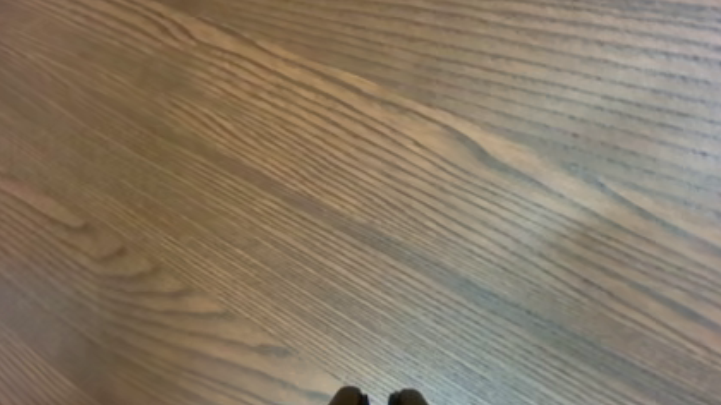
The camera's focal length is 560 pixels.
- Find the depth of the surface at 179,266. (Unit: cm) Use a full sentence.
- Relative to the camera, the surface at 179,266 sits at a depth of 36.8cm.
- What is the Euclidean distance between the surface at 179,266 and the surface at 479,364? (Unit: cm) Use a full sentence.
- The distance of the surface at 179,266 from the surface at 479,364 is about 20.3cm.
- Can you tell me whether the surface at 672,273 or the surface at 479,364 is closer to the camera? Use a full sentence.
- Comparing how far the surface at 672,273 and the surface at 479,364 are from the camera, the nearer is the surface at 672,273.
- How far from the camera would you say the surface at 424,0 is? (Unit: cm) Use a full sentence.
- From the look of it, the surface at 424,0 is 28.9cm from the camera.
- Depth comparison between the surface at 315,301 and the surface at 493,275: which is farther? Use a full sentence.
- Checking the surface at 315,301 against the surface at 493,275, the farther from the camera turns out to be the surface at 315,301.
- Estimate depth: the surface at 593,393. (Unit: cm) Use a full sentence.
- From the lens, the surface at 593,393 is about 26.3cm away.
